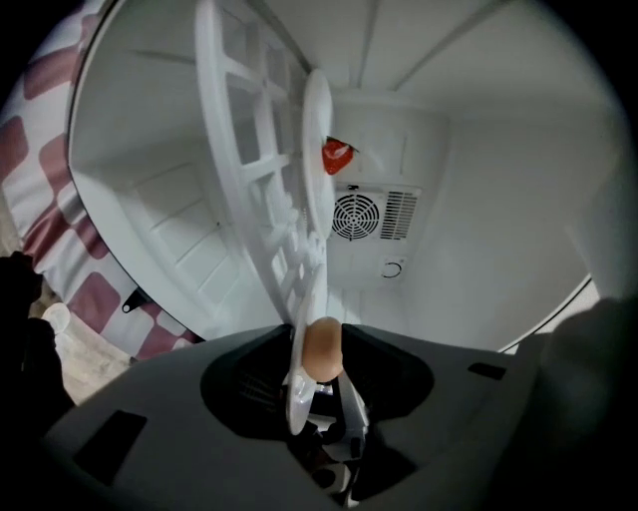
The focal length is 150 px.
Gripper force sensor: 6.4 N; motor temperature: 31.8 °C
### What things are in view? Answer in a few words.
Gripper, brown egg-like object, white rack, white disc, red item, vent, checked cloth

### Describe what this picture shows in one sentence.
A wide-angle view from a gripper shows a brown, egg-like object between its jaws and white plate-like and grid-like items in front of an open, white, box-like interior with a vent at the back.

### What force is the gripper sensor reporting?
The gripper force sensor reports 6.4 N.

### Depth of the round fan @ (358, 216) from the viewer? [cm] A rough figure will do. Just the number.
22

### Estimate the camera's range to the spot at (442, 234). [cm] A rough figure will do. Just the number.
18

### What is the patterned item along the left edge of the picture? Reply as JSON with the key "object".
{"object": "red and white checked cloth"}

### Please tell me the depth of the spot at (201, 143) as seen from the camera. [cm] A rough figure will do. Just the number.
17

